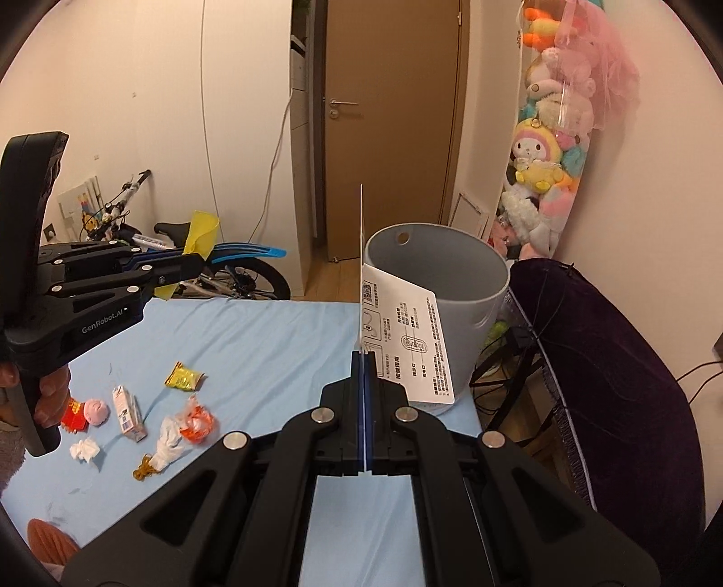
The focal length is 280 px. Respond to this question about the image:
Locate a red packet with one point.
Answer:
(72, 416)

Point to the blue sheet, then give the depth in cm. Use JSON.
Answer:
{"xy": [253, 343], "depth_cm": 60.9}

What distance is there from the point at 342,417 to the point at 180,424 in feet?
1.551

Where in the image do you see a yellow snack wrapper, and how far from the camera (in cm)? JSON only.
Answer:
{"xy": [183, 377], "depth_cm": 49.0}

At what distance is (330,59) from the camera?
1.022 metres

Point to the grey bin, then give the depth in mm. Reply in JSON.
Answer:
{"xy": [434, 280], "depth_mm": 546}

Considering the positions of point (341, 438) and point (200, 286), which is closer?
point (341, 438)

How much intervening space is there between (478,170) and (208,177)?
4.762 feet

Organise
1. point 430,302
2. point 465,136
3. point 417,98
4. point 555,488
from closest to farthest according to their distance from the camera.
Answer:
point 555,488 < point 430,302 < point 417,98 < point 465,136

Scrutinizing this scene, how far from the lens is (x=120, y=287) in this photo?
0.341 ft

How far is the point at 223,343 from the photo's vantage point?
60.1cm

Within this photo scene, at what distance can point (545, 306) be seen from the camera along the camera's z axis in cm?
56.7

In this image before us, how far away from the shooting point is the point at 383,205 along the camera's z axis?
1649 millimetres

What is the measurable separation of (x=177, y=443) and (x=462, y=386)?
0.552m

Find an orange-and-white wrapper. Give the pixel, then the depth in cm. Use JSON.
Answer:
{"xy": [197, 422], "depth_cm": 39.9}

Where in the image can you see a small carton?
[128,411]

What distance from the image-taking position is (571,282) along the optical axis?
2.015ft

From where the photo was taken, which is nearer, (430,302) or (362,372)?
(362,372)

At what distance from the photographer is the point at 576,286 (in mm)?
604

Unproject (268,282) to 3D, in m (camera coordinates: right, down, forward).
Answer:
(-0.412, -0.036, 1.200)

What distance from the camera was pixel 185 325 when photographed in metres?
0.637

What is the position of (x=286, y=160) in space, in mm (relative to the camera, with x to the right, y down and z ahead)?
(-312, -545, 1056)

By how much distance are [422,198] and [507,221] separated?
1.006 meters
